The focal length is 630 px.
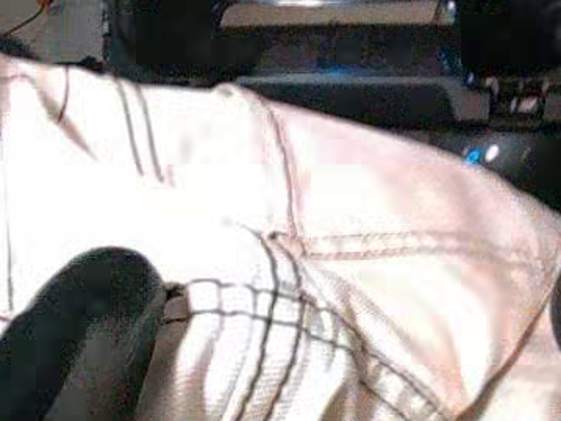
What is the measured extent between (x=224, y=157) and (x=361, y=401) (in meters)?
0.077

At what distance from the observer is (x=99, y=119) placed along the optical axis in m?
0.157

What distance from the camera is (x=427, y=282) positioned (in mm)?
143

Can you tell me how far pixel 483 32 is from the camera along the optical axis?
53.7 centimetres

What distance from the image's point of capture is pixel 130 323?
0.087 m

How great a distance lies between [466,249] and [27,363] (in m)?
0.113

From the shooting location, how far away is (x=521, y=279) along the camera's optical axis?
0.513 feet

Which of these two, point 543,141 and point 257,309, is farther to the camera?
point 543,141

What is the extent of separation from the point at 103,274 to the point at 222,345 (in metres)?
0.022

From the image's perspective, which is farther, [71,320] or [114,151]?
[114,151]

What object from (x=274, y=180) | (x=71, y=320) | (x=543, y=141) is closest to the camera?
(x=71, y=320)

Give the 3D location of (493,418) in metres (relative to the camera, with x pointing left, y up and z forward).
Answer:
(-0.043, -0.042, 0.125)

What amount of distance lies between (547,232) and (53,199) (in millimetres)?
132

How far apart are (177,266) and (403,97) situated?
444mm

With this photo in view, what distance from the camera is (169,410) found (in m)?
0.092

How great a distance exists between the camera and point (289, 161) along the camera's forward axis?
0.166 metres

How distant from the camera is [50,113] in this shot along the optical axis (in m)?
0.147

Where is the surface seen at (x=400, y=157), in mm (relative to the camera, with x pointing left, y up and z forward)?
(-36, 16, 185)

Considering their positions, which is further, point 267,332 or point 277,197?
point 277,197

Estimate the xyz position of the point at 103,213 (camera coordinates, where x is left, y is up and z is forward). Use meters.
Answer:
(0.032, -0.001, 0.115)

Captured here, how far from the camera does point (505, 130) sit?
0.500m

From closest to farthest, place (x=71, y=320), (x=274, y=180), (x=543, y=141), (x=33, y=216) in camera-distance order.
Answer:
(x=71, y=320) → (x=33, y=216) → (x=274, y=180) → (x=543, y=141)
